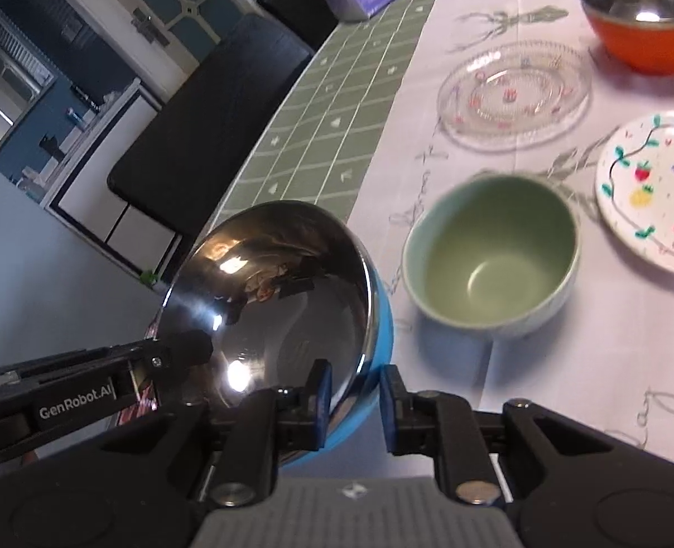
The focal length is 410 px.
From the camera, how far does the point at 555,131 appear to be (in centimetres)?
29.0

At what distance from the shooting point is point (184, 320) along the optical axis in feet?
0.66

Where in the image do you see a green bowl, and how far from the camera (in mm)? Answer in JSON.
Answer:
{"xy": [491, 261], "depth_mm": 252}

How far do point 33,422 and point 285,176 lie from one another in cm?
39.5

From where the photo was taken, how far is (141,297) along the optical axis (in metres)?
1.78

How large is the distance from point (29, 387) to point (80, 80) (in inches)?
97.75

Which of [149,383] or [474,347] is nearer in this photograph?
[149,383]

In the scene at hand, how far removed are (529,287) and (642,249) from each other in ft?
0.24

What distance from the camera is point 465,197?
24.3 centimetres

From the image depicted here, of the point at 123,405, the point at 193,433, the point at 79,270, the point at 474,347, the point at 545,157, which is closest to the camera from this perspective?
the point at 193,433

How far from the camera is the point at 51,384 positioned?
0.12 meters

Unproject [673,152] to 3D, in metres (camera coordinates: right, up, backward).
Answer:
(0.236, 0.086, -0.215)

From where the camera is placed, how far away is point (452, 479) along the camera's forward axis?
60 millimetres

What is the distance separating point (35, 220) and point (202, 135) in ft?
4.32

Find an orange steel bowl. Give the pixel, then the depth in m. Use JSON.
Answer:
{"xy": [648, 27], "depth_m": 0.207}

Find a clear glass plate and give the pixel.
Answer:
(514, 93)

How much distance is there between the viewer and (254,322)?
207 mm

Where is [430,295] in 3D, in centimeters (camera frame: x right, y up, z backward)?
(5.3, -1.2, -23.5)

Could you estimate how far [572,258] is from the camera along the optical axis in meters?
0.18

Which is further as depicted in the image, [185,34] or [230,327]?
[185,34]
